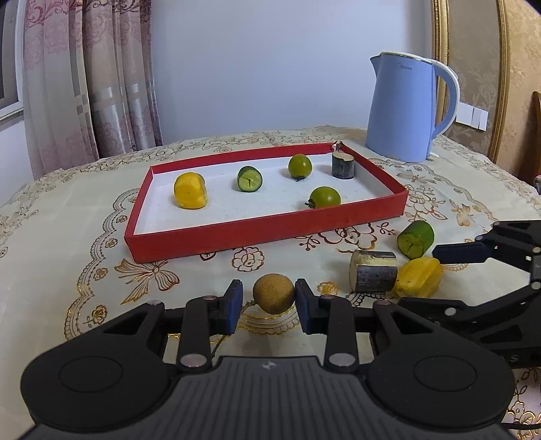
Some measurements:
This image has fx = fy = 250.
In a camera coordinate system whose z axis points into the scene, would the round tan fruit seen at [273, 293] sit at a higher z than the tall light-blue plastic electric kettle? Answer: No
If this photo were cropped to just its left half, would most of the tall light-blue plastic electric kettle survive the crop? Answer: No
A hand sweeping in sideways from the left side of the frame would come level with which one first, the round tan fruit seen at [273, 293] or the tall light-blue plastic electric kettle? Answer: The round tan fruit
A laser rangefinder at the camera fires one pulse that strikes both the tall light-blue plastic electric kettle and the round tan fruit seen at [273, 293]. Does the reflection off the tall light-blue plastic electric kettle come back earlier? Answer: No
